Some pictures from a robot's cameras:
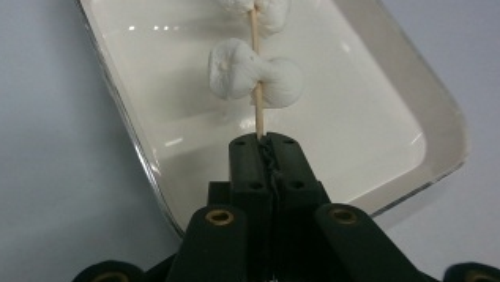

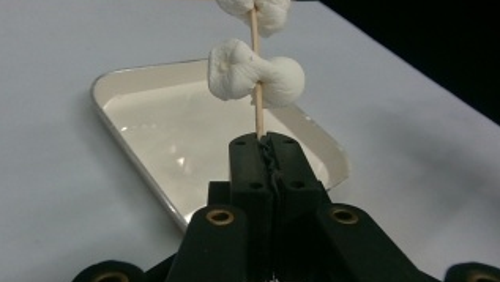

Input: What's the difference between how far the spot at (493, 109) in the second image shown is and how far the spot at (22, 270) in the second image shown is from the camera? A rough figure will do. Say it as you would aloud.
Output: sixty-two centimetres
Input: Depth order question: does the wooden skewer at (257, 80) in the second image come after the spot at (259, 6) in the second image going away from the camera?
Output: no
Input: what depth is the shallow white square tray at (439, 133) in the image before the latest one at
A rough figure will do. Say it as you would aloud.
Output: seventeen centimetres
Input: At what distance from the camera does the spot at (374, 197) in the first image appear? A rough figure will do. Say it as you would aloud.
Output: fifteen centimetres
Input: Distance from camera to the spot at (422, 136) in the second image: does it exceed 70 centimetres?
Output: no
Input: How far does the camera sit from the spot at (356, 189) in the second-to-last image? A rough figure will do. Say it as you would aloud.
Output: fifteen centimetres
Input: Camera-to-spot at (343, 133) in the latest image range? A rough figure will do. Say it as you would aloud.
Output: thirty-two centimetres
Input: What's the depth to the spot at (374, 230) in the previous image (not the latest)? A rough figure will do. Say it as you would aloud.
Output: seven centimetres
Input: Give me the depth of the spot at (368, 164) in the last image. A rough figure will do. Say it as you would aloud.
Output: thirty centimetres
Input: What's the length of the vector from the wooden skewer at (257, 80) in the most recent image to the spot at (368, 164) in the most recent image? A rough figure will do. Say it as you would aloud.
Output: twenty-three centimetres
